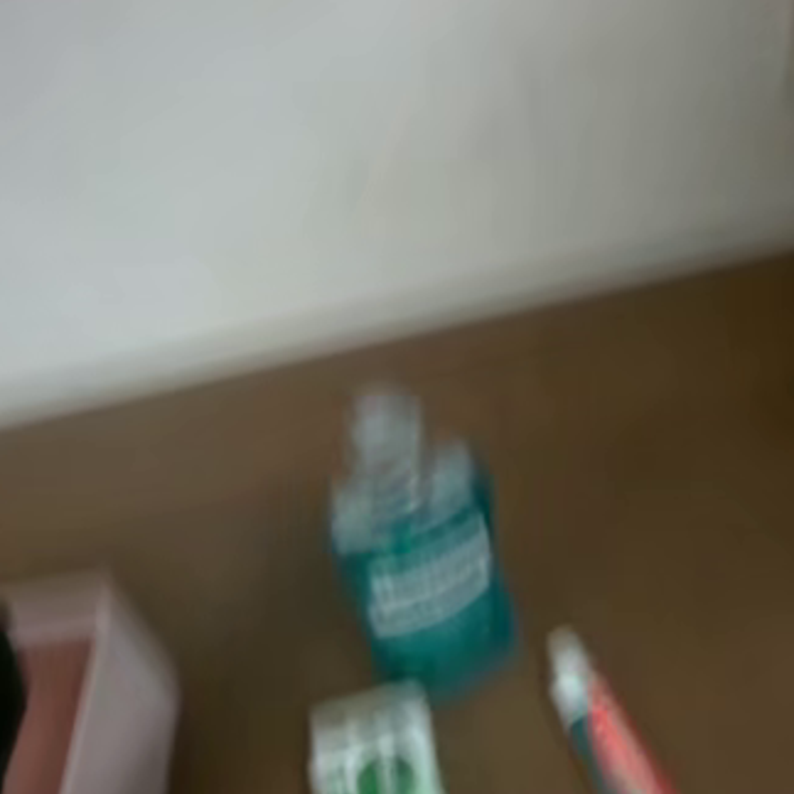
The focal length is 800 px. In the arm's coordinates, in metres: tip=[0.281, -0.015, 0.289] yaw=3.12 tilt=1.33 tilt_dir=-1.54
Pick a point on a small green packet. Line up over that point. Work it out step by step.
Small green packet: pixel (374, 758)
Spot straight below the gripper: below the image
Offset right in the image ≈ -0.065 m
Offset up in the image ≈ 0.120 m
Image right, in the arm's axes = (cos(yaw), sin(yaw)) = (cos(3.12), sin(3.12)) = (-1.000, 0.022)
Image up, in the arm's axes = (-sin(yaw), cos(yaw)) = (-0.022, -1.000)
Move = offset right × image right + offset up × image up = -0.065 × (-1.000, 0.022) + 0.120 × (-0.022, -1.000) = (0.062, -0.121) m
New position = tip + move = (0.281, -0.015) + (0.062, -0.121) = (0.343, -0.136) m
Length of the move = √(0.062² + (-0.121)²) = 0.136 m
Lined up already (within 0.02 m)? 0.136 ≥ 0.02, so no
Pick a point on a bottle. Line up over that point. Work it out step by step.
Bottle: pixel (414, 500)
Spot straight below the gripper: below the image
Offset right in the image ≈ -0.027 m
Offset up in the image ≈ 0.171 m
Image right, in the arm's axes = (cos(yaw), sin(yaw)) = (cos(3.12), sin(3.12)) = (-1.000, 0.022)
Image up, in the arm's axes = (-sin(yaw), cos(yaw)) = (-0.022, -1.000)
Move = offset right × image right + offset up × image up = -0.027 × (-1.000, 0.022) + 0.171 × (-0.022, -1.000) = (0.023, -0.172) m
New position = tip + move = (0.281, -0.015) + (0.023, -0.172) = (0.304, -0.187) m
Length of the move = √(0.023² + (-0.172)²) = 0.174 m
Lined up already (within 0.02 m)? 0.174 ≥ 0.02, so no
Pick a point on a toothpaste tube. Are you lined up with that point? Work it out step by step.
Toothpaste tube: pixel (576, 699)
Spot straight below the gripper: below the image
Offset right in the image ≈ 0.030 m
Offset up in the image ≈ 0.145 m
Image right, in the arm's axes = (cos(yaw), sin(yaw)) = (cos(3.12), sin(3.12)) = (-1.000, 0.022)
Image up, in the arm's axes = (-sin(yaw), cos(yaw)) = (-0.022, -1.000)
Move = offset right × image right + offset up × image up = 0.030 × (-1.000, 0.022) + 0.145 × (-0.022, -1.000) = (-0.033, -0.144) m
New position = tip + move = (0.281, -0.015) + (-0.033, -0.144) = (0.248, -0.159) m
Length of the move = √((-0.033)² + (-0.144)²) = 0.148 m
Lined up (within 0.02 m)? 0.148 ≥ 0.02, so no
